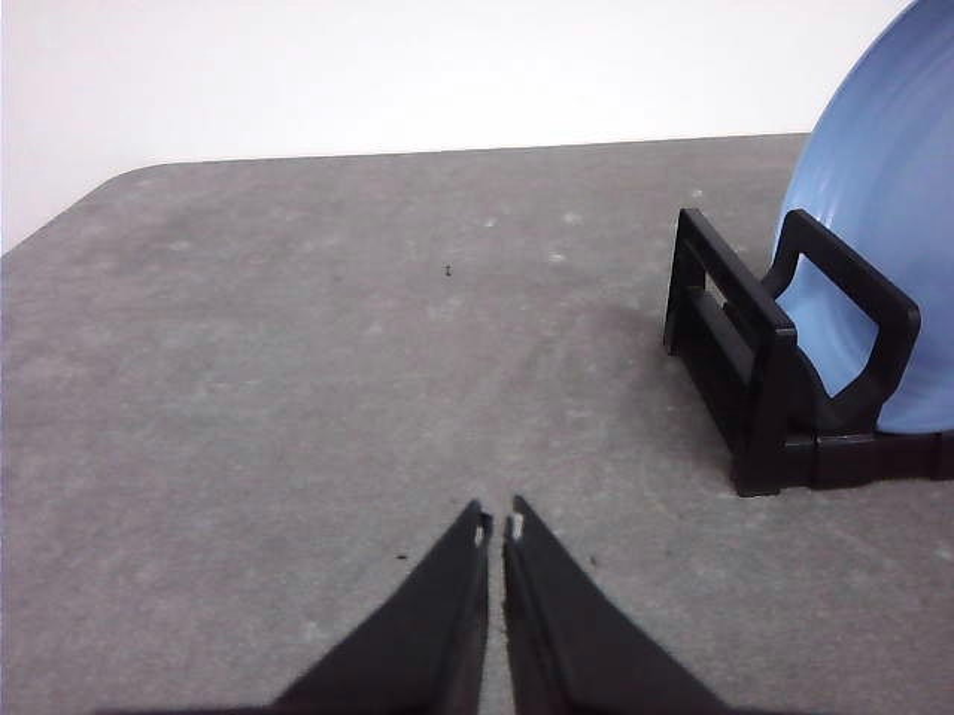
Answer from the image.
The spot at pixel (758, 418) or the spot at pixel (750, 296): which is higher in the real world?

the spot at pixel (750, 296)

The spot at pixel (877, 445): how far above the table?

~0.8 inches

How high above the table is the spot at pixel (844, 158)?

~3.5 inches

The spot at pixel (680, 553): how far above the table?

~0.0 inches

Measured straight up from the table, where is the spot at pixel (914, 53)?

~5.5 inches

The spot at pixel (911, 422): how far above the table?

~1.3 inches

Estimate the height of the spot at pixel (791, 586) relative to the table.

~0.0 inches

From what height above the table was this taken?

~8.1 inches

